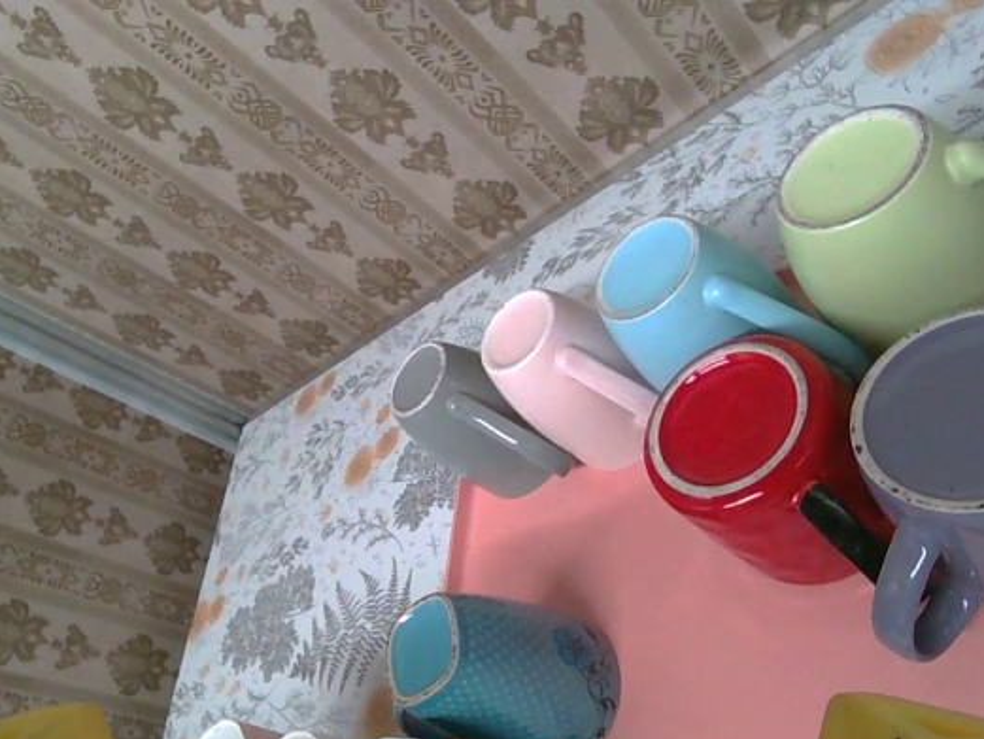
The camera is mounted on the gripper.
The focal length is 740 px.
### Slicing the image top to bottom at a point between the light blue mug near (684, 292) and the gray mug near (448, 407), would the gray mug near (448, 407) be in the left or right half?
Left.

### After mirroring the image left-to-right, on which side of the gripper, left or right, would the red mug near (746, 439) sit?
Left.

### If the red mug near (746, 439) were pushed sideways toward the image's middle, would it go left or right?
Left.

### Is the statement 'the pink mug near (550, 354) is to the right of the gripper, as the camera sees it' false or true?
True.

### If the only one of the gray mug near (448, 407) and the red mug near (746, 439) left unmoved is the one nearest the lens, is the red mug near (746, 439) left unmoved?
Yes.

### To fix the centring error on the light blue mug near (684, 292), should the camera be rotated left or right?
Right.

